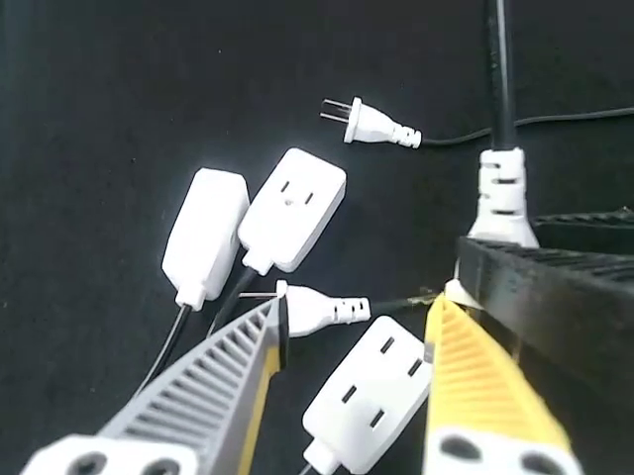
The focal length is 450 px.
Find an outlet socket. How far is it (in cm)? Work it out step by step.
Position in the image: (370, 401)
Opposite edges: (330, 377), (401, 432)
Size in pixels = √((401 − 330)² + (432 − 377)²) = 90 px
Real size ≈ 3.1 cm
Distance = focal length × real size ÷ size in pixels = 450 × 3.1 ÷ 90 = 15.5 cm
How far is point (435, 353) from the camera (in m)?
0.103
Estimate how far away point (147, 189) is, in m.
0.219
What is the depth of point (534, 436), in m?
0.076
